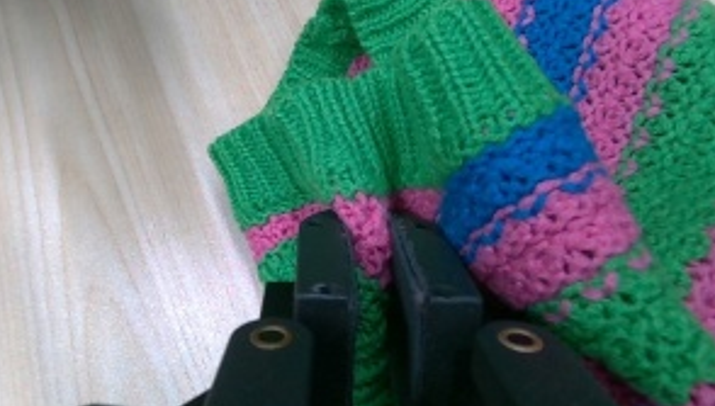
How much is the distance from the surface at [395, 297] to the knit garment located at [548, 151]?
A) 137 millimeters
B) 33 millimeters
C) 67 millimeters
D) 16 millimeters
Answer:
B
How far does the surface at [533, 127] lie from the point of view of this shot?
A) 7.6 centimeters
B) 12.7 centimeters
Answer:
A
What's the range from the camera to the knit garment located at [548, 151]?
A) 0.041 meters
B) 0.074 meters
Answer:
B
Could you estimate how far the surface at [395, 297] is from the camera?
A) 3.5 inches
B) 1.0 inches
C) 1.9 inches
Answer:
A
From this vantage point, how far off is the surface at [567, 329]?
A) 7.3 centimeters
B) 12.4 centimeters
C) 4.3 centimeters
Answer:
A
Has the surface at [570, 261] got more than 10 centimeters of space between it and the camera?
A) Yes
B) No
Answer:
B
